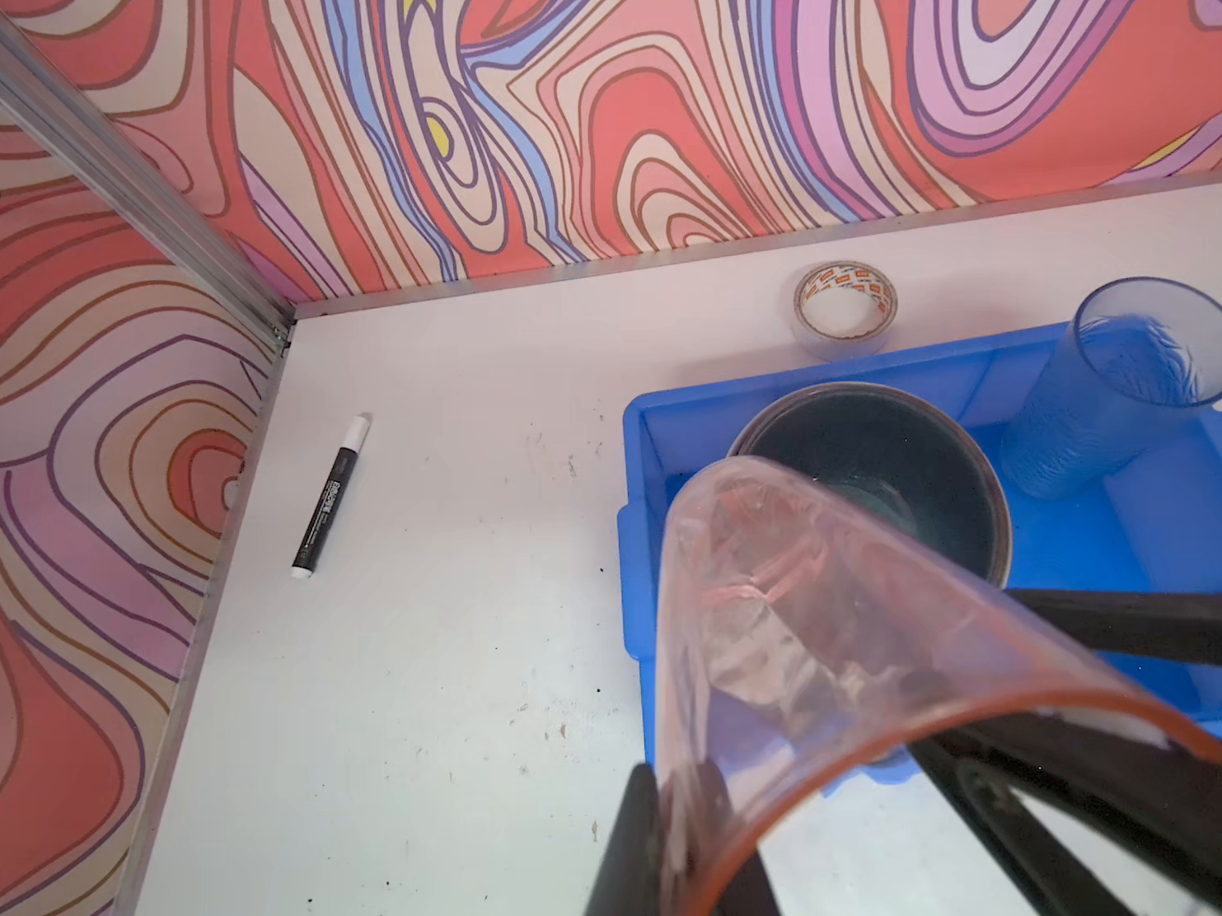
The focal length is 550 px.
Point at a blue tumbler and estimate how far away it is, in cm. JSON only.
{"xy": [1149, 358], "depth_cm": 35.7}
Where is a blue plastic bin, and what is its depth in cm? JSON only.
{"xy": [1187, 523], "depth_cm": 35.3}
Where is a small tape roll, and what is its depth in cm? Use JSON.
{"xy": [847, 300], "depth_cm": 52.2}
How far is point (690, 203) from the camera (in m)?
0.561
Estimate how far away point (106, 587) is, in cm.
45.2
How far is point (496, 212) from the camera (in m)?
0.556
